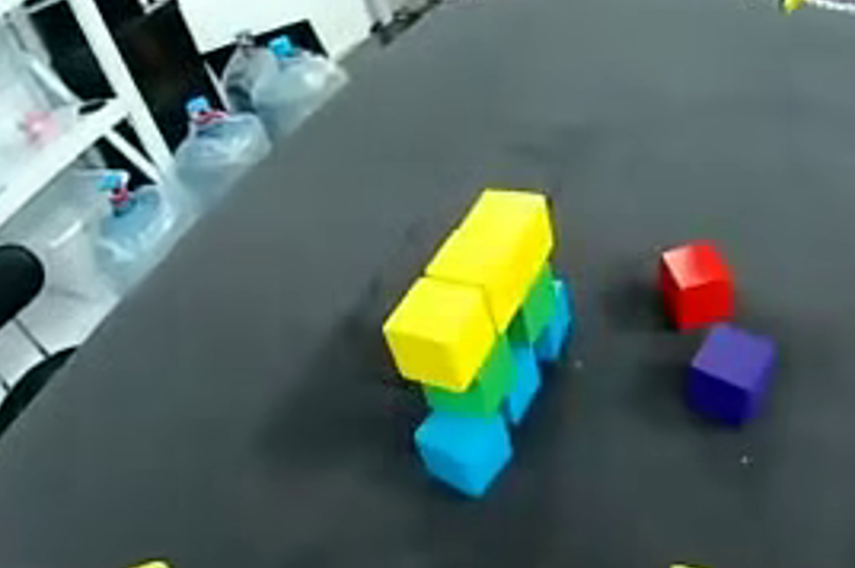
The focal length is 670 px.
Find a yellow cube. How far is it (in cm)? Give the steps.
Pixel: (441, 333)
Edges: (411, 381), (469, 289)
Apparent size = √((469 - 411)² + (381 - 289)²) = 109 px
Actual size ≈ 4.3 cm
Depth = focal length × actual size / apparent size = 670 × 4.3 / 109 = 26.4 cm
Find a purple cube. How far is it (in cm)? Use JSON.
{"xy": [735, 365], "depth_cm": 27.3}
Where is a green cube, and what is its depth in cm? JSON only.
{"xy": [486, 397], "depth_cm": 28.0}
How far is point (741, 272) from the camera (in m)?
0.35
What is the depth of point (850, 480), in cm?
24.6
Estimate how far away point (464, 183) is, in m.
0.49
